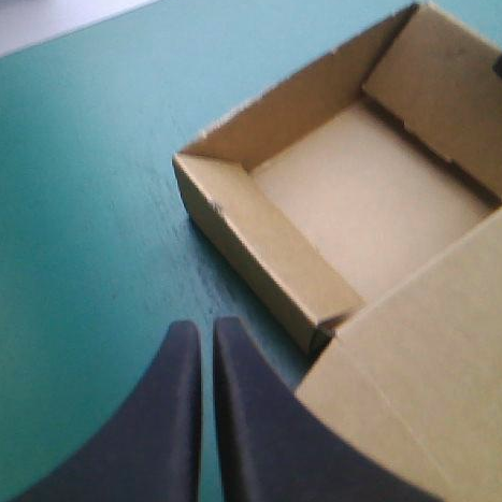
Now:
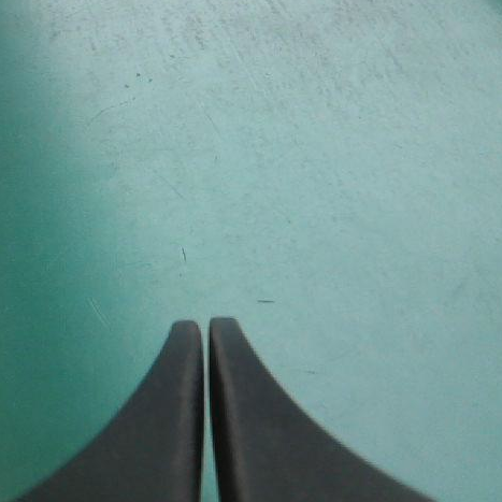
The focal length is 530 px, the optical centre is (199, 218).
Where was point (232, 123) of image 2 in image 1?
hidden
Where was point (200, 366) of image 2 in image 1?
on the gripper
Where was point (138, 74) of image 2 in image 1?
hidden
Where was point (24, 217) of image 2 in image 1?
hidden
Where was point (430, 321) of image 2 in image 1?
out of view
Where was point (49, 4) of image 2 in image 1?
[108, 262]
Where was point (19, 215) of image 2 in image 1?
hidden
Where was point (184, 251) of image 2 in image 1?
out of view
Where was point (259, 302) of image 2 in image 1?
out of view
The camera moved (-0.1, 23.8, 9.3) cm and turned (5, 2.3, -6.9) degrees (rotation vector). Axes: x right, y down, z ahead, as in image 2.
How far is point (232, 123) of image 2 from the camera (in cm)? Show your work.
Match in image 1: hidden, so can't triangulate
Estimated depth ≈ 34.4 cm
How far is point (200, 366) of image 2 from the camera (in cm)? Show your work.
Match in image 1: it moves with the camera, so can't triangulate
Estimated depth ≈ 9.6 cm
